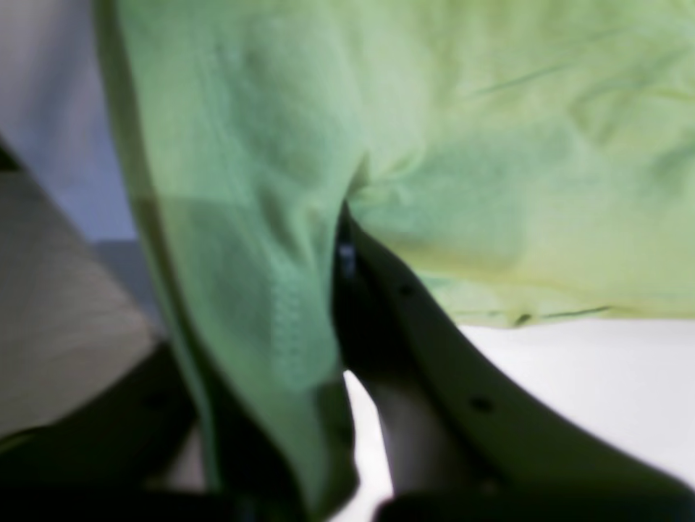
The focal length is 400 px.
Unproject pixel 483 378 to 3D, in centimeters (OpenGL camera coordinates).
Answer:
(2.1, -1.9, -6.4)

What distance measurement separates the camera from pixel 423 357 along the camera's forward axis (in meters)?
0.07

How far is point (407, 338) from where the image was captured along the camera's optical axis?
7.1cm

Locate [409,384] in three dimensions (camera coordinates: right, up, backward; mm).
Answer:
(10, -21, -68)

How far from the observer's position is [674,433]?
170mm

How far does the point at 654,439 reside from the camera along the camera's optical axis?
0.17 m

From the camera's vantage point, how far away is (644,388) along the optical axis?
0.17m

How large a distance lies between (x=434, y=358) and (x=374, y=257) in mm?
32

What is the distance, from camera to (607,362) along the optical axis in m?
0.16

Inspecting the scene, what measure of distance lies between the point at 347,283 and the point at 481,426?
47 millimetres

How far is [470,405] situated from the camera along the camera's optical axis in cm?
5.9

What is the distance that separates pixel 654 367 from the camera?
16.6 centimetres

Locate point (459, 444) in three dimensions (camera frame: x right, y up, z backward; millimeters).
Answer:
(15, -24, -53)

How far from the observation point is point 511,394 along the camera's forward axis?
0.06 m
